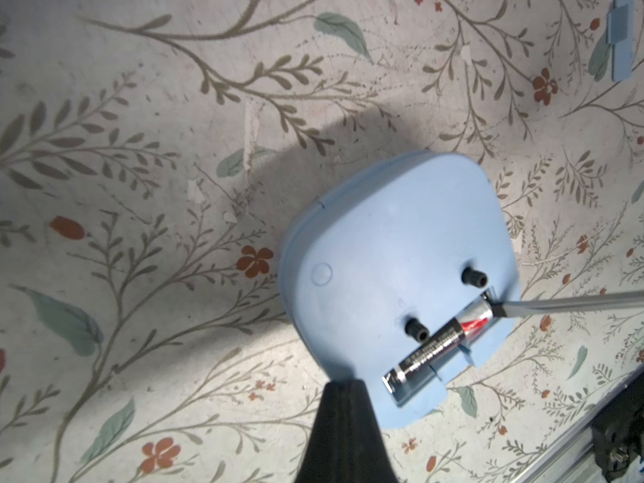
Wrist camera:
Would you say the spot at pixel x=440, y=110 sits under 70 millimetres away from the camera? no
depth of the spot at pixel x=432, y=328
Tell me briefly. Roughly 98 millimetres from the viewpoint.
Tell me if the spot at pixel x=349, y=407 is farther away than the spot at pixel x=268, y=215. no
What distance separates the spot at pixel x=637, y=243 from the camera? Tell me briefly. 191 millimetres or so.
